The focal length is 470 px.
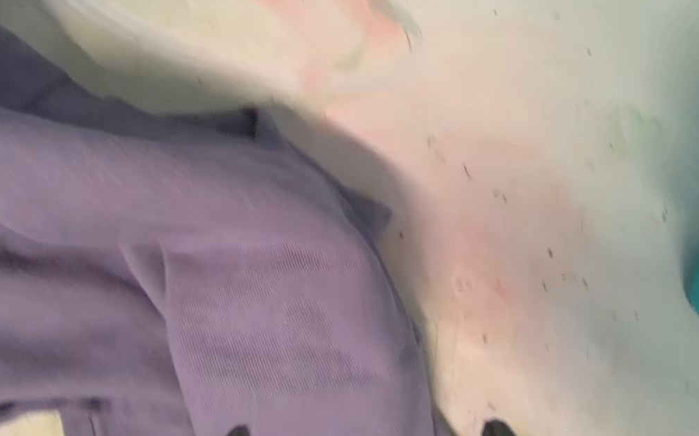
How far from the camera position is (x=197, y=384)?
246 millimetres

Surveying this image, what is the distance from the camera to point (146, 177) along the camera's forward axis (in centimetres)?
22.1

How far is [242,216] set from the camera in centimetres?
23.2

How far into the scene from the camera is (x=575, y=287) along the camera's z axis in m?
0.30

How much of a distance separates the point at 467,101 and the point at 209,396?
23.3cm

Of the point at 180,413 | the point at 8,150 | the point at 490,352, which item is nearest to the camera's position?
the point at 8,150

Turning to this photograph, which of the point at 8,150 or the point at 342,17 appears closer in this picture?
the point at 8,150

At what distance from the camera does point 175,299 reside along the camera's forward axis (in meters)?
0.25

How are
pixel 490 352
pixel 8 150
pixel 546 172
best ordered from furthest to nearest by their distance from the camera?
pixel 546 172 > pixel 490 352 > pixel 8 150

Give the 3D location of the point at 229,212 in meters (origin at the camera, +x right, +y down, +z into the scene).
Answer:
(-0.058, -0.003, 0.230)

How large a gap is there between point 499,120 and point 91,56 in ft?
0.91

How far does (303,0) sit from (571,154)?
214mm

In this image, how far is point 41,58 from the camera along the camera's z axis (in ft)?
0.94

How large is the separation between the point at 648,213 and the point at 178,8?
345mm

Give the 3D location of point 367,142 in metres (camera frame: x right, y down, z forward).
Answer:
(0.013, -0.047, 0.308)

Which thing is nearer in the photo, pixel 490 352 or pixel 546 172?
pixel 490 352

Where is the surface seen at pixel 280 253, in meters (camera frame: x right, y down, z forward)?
(-0.035, 0.017, 0.245)

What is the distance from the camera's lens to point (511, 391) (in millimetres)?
279

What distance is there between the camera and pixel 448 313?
286 mm

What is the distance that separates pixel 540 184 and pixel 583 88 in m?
0.08

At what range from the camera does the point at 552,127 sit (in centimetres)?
32.0

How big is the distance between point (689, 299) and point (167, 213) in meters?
0.31

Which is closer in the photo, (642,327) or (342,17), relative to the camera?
(642,327)
